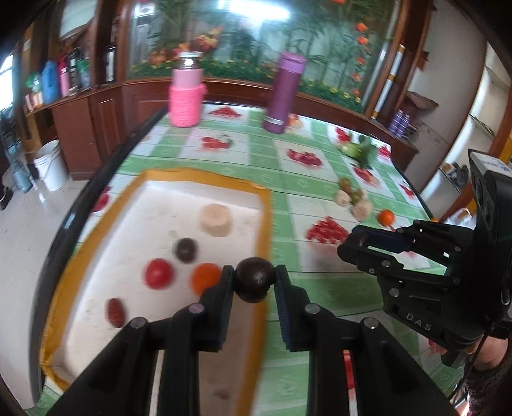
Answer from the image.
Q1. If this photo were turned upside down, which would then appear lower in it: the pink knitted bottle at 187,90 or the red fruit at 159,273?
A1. the pink knitted bottle

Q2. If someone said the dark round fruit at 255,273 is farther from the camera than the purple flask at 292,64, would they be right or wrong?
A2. wrong

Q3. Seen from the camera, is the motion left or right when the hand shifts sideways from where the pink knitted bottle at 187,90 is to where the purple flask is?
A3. right

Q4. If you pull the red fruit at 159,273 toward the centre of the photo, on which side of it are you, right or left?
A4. right

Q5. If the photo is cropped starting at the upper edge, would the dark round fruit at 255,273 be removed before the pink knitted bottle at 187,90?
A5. no

